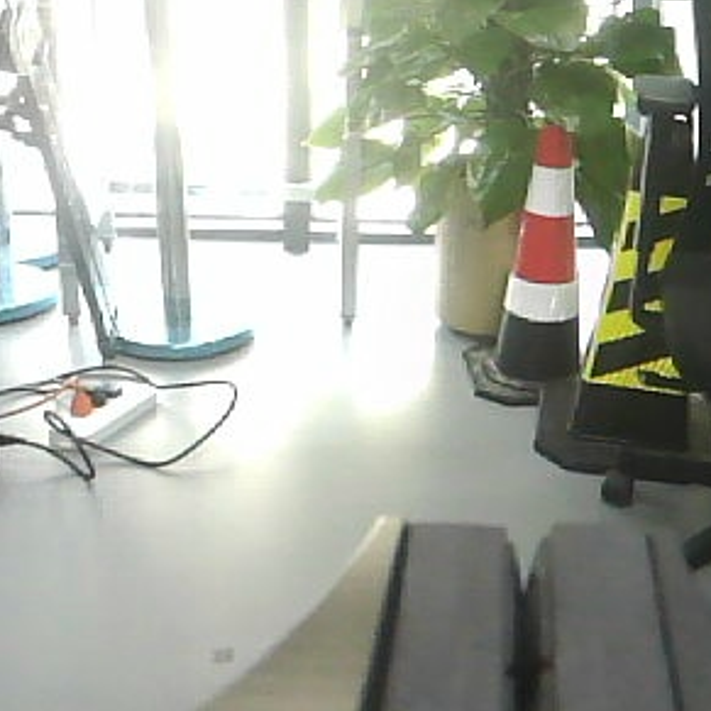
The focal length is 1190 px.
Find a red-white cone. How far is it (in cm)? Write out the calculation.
Location: (536, 350)
Edge pixels: (537, 138), (537, 382)
Size in the image = 382 - 138 = 244 px
Real size ≈ 45.2 cm
Distance = focal length * real size / size in the image = 1190 * 45.2 / 244 = 220.4 cm
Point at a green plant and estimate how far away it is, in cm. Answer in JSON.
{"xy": [497, 40], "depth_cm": 215.6}
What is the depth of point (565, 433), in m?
2.025
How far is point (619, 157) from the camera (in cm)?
214.6
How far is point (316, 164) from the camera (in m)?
2.854
